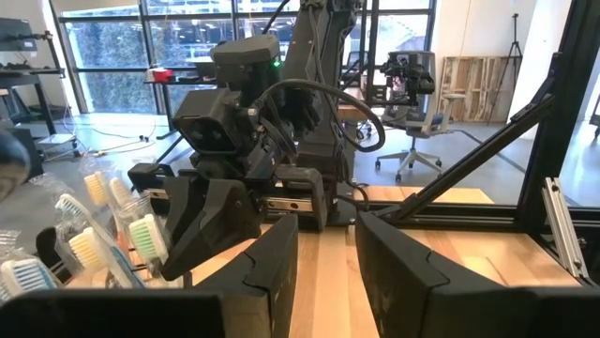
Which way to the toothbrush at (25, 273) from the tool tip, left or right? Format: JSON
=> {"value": "left"}
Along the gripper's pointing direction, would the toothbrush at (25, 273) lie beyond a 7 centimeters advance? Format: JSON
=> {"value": false}
